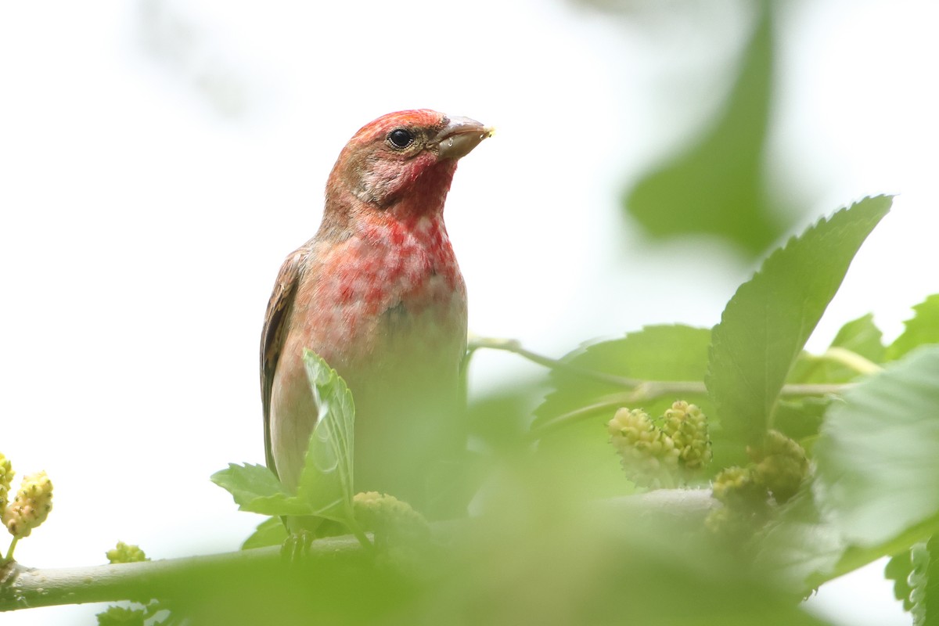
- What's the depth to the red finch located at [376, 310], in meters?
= 0.364
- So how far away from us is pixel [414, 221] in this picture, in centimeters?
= 39.3
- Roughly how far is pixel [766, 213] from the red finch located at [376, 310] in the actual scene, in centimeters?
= 21.6
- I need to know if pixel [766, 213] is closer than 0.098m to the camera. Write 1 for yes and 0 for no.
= 0
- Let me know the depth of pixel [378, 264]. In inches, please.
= 14.8
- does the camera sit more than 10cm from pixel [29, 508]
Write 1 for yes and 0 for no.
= 1
